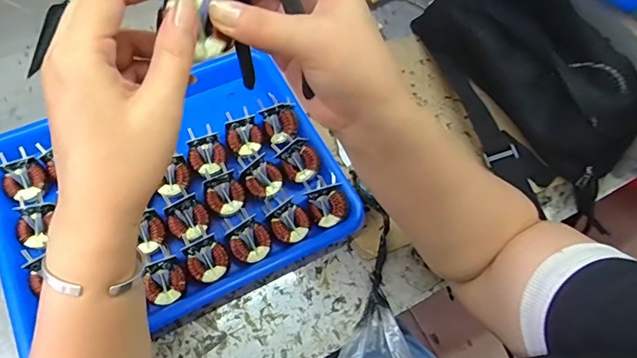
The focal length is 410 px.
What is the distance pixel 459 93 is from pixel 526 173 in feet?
0.382

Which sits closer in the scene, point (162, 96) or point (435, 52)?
point (162, 96)

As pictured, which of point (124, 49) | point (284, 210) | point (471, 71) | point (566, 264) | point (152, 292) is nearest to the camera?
point (124, 49)

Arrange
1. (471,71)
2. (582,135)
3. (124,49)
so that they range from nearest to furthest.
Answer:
1. (124,49)
2. (582,135)
3. (471,71)

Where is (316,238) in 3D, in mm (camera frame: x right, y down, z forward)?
(-4, 60, 420)

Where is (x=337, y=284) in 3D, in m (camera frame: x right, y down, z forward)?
(0.017, 0.105, 0.418)

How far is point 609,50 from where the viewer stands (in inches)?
17.44

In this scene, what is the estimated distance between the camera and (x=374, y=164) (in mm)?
285

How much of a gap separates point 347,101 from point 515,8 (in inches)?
13.67

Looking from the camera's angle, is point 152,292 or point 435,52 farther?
point 435,52

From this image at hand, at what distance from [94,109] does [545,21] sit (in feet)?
1.535

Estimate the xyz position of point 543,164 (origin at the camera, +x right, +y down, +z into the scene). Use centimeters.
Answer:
(25.1, -1.7, 50.3)

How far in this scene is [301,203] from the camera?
0.424m

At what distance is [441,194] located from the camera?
30.3 centimetres

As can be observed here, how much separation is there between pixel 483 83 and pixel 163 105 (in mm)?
433

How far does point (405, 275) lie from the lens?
0.432m

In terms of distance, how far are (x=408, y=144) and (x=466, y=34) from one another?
0.315 m

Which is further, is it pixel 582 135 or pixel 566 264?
pixel 582 135

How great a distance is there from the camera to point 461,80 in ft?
1.680

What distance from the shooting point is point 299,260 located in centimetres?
41.8

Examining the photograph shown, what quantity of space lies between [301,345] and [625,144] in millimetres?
395

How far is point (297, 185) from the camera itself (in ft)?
1.426

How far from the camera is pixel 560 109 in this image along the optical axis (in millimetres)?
465
